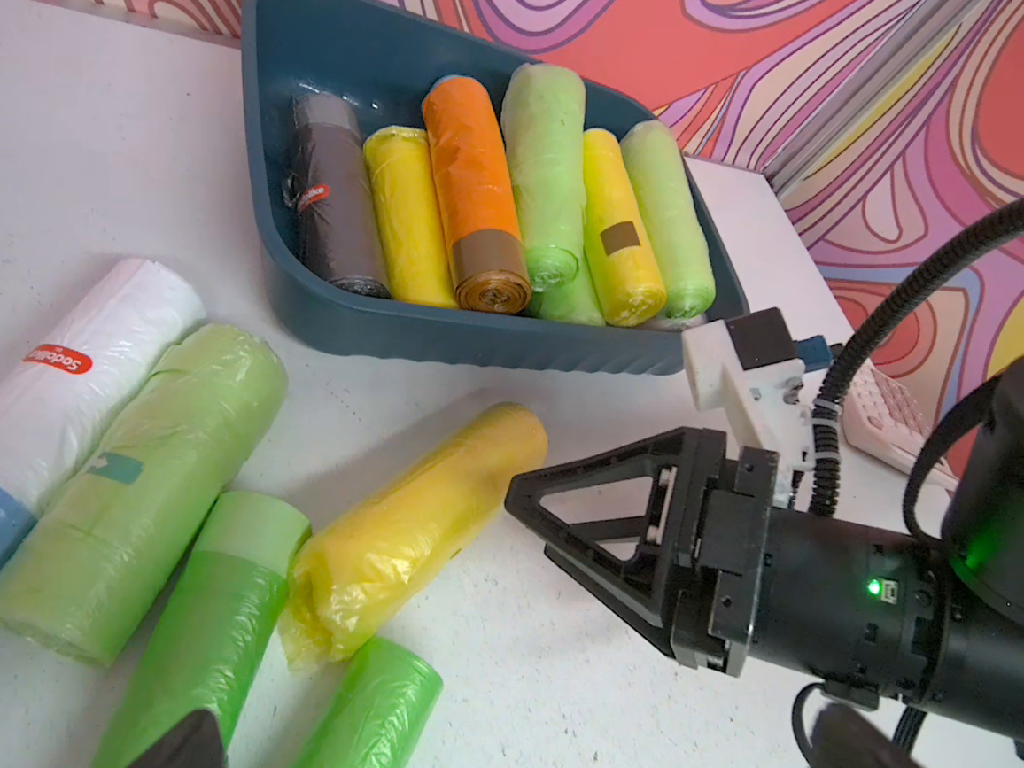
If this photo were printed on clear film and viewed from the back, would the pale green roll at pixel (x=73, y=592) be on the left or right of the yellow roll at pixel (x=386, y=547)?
right
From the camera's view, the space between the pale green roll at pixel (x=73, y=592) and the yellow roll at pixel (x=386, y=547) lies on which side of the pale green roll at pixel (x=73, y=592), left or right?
right
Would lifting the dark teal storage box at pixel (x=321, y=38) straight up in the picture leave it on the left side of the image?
yes
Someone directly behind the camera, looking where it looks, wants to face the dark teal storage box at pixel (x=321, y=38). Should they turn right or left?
left
